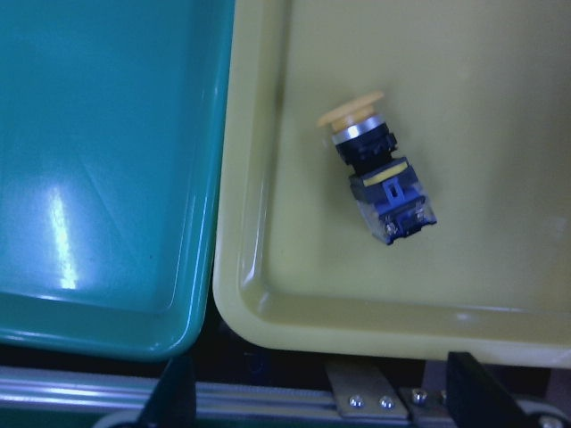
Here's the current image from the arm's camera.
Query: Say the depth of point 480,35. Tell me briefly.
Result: Close to 242 millimeters.
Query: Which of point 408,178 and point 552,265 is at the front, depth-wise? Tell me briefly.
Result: I'd say point 408,178.
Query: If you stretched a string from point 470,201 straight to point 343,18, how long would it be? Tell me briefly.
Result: Somewhere around 133 millimeters.
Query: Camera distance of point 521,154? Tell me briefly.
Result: Somewhere near 252 millimeters.
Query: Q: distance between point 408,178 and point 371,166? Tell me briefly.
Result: Just about 19 millimeters.
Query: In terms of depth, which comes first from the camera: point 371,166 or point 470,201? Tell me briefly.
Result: The nearer one is point 371,166.
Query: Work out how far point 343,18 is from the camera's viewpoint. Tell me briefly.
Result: The depth is 238 millimeters.
